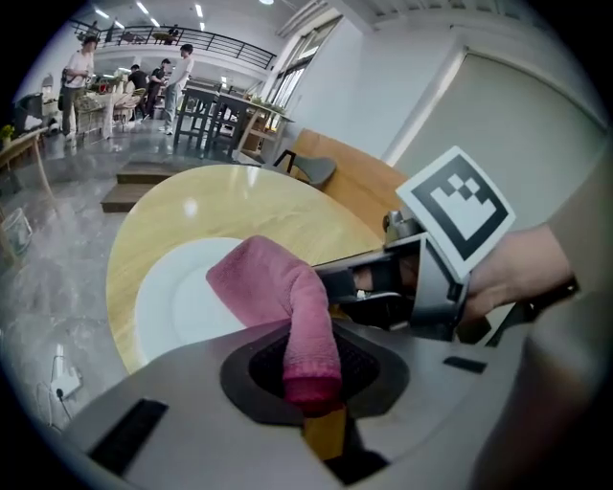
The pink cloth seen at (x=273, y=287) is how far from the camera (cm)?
Approximately 11.3 centimeters
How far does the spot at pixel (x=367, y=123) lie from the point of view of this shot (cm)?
Approximately 94.7 centimeters
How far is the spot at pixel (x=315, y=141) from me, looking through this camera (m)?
Approximately 1.320 meters
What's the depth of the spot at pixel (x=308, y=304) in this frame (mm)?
Approximately 86 millimeters
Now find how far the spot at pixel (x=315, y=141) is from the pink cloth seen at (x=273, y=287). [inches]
Approximately 65.2 inches
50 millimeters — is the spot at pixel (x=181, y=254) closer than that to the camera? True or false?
False
